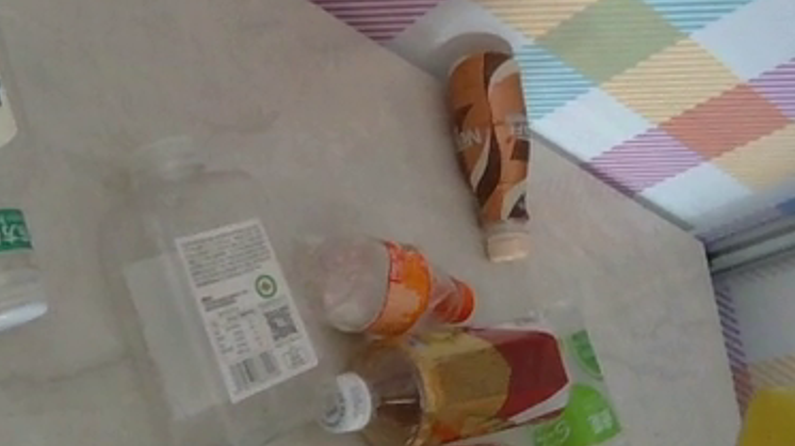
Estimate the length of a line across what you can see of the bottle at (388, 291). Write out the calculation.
Real span ≈ 5.6 cm
Edge pixels: (388, 242), (388, 336)
Span in pixels = 336 - 242 = 94 px
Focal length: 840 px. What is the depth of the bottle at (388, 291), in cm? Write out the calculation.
Distance = focal length · real span / span in pixels = 840 · 5.6 / 94 = 50.0 cm
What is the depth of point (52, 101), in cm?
46.7
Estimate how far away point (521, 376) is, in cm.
51.7
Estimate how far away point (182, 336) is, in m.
0.404
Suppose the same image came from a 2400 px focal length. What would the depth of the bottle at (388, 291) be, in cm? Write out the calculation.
Distance = focal length · real span / span in pixels = 2400 · 5.6 / 94 = 143.0 cm
